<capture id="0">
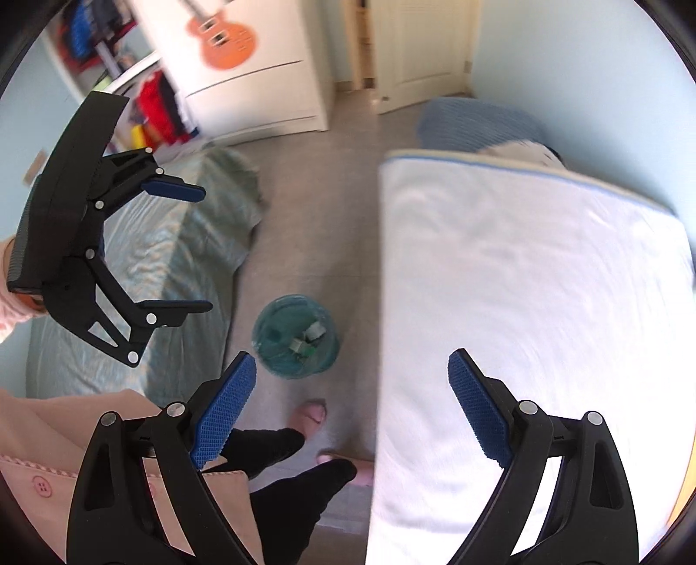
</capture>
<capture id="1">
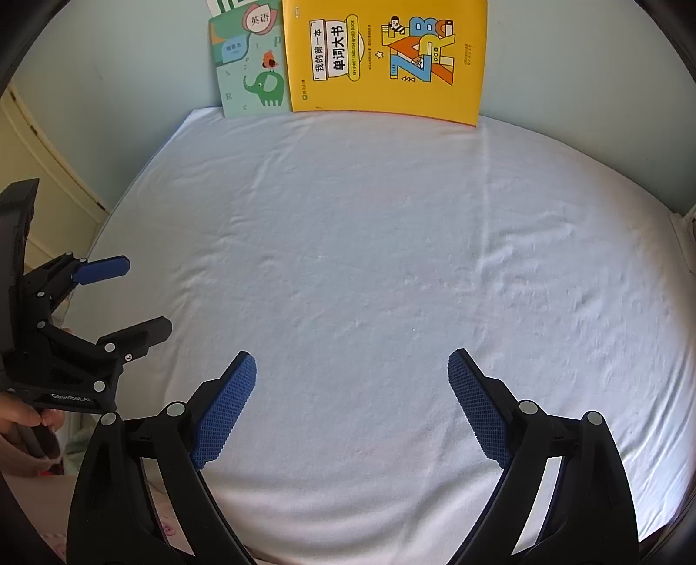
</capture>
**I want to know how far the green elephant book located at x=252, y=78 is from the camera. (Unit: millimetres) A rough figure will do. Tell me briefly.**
Around 364 mm.

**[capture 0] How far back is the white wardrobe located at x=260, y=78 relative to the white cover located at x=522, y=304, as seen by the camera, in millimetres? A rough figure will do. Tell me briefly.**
The white wardrobe located at x=260, y=78 sits 777 mm further back.

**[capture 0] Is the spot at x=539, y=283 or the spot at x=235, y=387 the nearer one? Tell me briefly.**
Going with the spot at x=235, y=387.

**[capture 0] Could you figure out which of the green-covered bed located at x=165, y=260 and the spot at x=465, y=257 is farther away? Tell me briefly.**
I'd go with the green-covered bed located at x=165, y=260.

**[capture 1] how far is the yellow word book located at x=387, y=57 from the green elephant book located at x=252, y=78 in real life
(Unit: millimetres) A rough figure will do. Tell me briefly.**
It's about 253 mm.

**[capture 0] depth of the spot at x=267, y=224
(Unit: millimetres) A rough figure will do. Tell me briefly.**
I'd say 1097 mm.

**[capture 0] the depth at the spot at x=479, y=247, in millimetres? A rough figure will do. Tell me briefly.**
The camera is 234 mm from the spot at x=479, y=247.

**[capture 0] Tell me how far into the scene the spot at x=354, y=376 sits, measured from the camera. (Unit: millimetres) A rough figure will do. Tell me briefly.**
I'd estimate 842 mm.

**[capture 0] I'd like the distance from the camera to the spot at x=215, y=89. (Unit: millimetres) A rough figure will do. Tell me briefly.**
1011 mm.

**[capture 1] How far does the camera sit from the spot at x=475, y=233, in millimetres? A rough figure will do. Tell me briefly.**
The spot at x=475, y=233 sits about 266 mm away.

